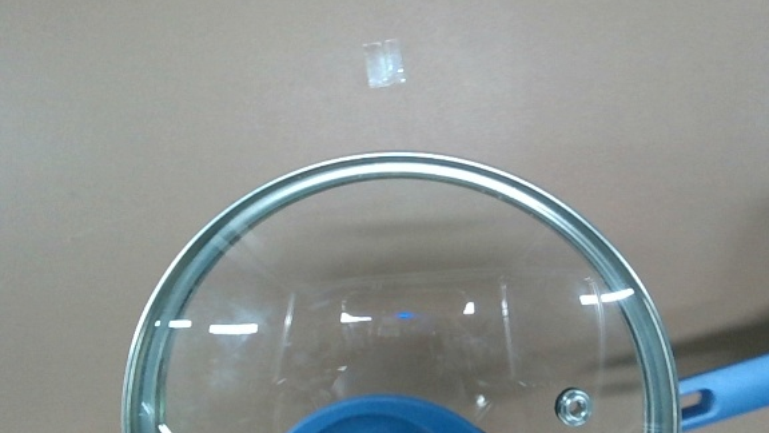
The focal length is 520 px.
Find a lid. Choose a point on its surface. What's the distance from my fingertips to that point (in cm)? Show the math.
Where the fingertips would meet: pixel (398, 431), depth ≈ 16.4 cm
Lid: pixel (431, 277), depth ≈ 33.7 cm
Forward = object depth − fingertip depth = 33.7 − 16.4 = 17.3 cm
Right of the fingertips ≈ 1.1 cm
Down from the fingertips ≈ -3.5 cm
Straight-line distance = √(forward² + right² + down²) = √(17.3² + 1.1² + (-3.5)²) = 17.7 cm
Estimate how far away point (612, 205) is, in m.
0.37
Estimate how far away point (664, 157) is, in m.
0.36
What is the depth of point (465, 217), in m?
0.34
